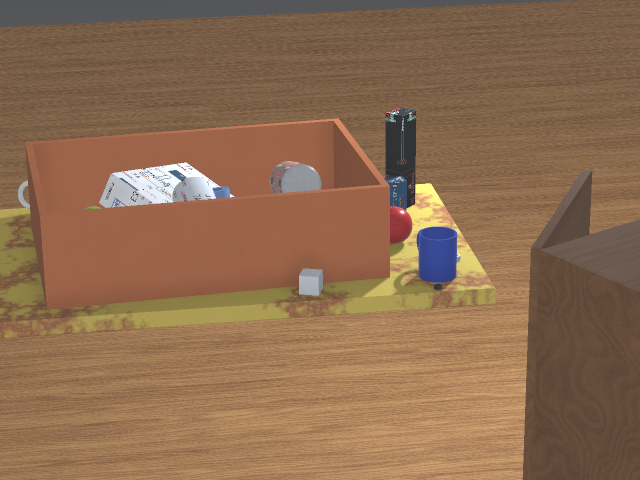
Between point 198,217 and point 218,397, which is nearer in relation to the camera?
point 198,217

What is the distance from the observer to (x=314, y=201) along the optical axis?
3.042m

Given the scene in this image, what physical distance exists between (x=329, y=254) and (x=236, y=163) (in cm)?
40.1

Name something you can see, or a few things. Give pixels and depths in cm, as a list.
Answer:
- cube (311,281): 304.5 cm
- mug (437,254): 308.0 cm

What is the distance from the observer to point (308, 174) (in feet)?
10.451

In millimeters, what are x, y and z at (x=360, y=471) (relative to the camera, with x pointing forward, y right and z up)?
(3990, 91, -521)

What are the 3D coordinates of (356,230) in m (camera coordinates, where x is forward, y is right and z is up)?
(3.079, 0.063, 0.016)

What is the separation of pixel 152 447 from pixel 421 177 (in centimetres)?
198.4

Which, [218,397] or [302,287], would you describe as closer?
[302,287]

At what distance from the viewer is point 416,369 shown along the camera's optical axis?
14.689ft

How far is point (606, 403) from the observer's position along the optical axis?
7.221ft

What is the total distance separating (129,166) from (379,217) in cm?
55.0

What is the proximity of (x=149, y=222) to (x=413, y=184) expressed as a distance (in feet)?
2.155

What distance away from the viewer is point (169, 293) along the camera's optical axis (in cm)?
304.6

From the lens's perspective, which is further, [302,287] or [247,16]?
[247,16]

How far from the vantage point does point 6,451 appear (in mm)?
4096

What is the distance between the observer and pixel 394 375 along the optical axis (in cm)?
444.7

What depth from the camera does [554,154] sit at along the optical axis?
19.770 feet
